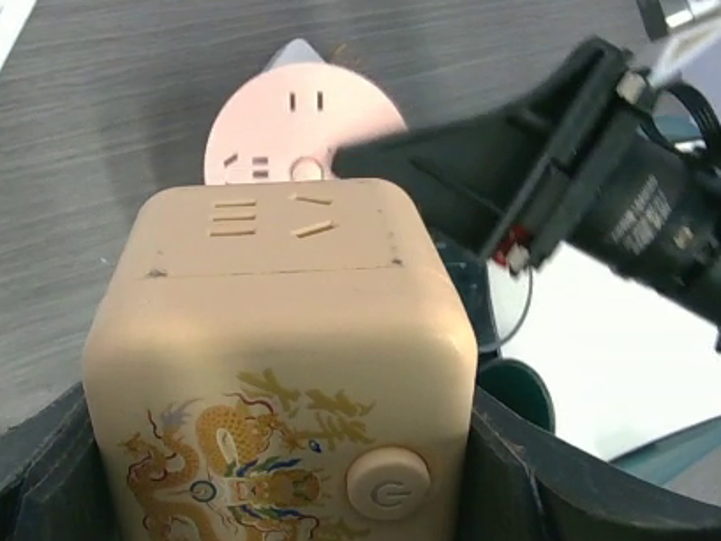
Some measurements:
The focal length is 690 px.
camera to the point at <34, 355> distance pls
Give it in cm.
Roughly 33.7 centimetres.
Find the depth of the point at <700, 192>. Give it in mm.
Approximately 293 millimetres.
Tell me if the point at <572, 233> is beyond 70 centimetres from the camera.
No
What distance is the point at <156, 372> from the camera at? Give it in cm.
Close to 9.0 centimetres.
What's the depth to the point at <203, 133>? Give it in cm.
It's 39.7 centimetres away.
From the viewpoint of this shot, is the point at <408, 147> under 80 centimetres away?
Yes
